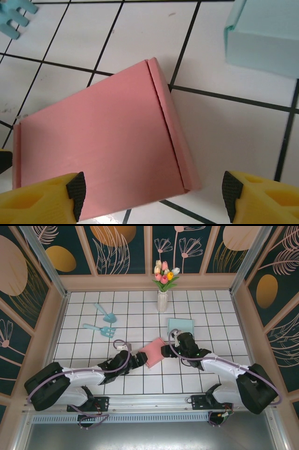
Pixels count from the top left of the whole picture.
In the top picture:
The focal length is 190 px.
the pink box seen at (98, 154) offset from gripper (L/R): 4.1 centimeters to the left
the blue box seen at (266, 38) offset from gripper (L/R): 7.5 centimeters to the right
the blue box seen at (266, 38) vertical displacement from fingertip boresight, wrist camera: 6.3 centimeters up
